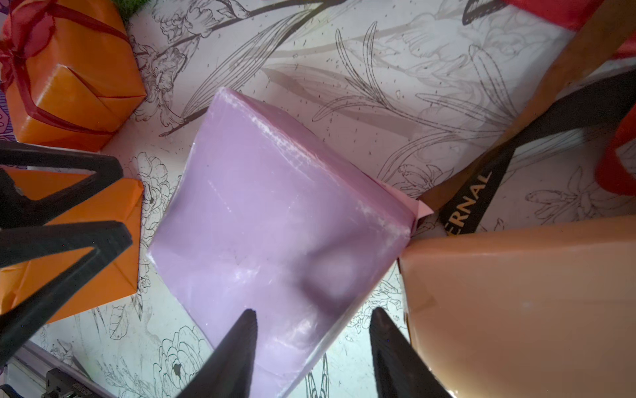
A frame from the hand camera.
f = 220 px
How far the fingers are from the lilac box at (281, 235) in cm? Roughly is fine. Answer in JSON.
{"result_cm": 4}

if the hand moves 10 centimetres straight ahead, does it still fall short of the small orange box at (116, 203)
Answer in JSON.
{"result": true}

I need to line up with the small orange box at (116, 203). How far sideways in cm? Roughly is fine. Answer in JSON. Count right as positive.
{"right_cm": -23}

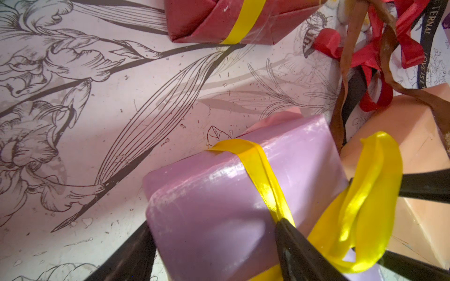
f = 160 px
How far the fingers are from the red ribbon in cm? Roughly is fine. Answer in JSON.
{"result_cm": 25}

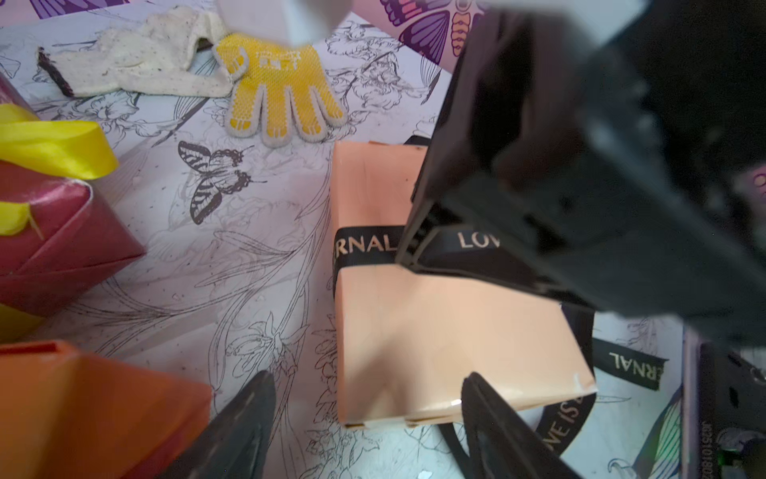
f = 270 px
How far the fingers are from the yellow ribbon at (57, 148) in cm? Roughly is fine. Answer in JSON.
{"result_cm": 17}

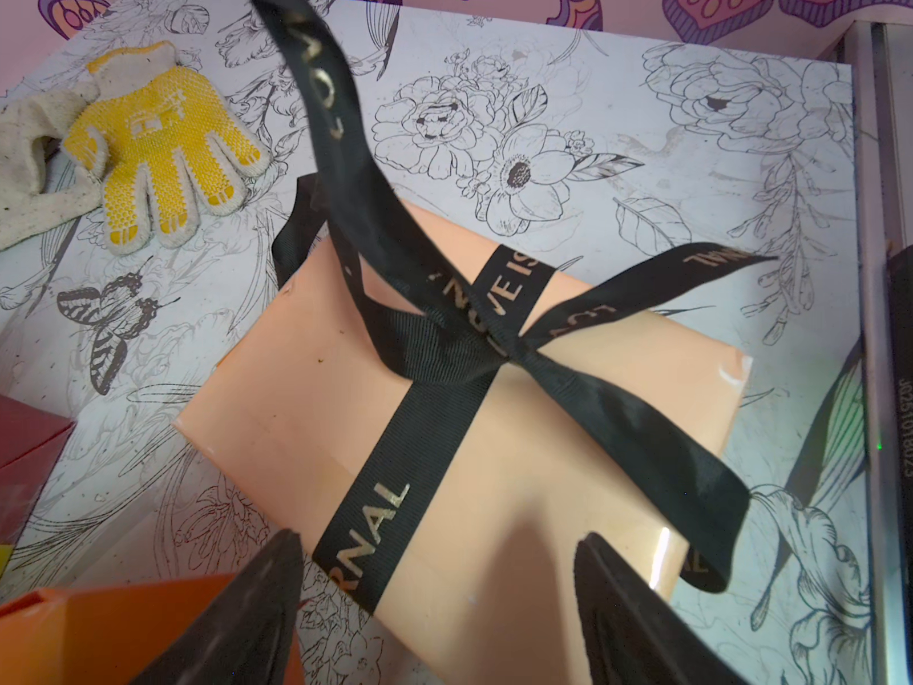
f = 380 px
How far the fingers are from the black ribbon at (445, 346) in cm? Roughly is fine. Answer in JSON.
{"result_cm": 6}

